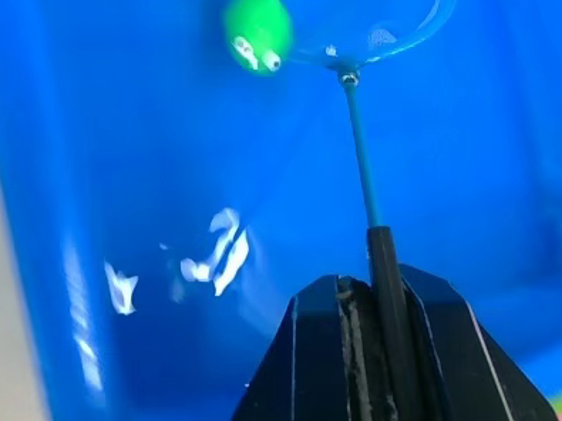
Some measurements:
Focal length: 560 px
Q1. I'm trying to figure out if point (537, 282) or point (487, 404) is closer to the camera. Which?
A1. point (487, 404)

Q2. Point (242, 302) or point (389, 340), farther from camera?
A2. point (242, 302)

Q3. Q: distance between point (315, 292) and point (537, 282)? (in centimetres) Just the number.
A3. 15.7

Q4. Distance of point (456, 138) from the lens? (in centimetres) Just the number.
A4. 20.3

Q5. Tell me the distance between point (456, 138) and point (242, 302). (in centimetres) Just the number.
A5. 10.2

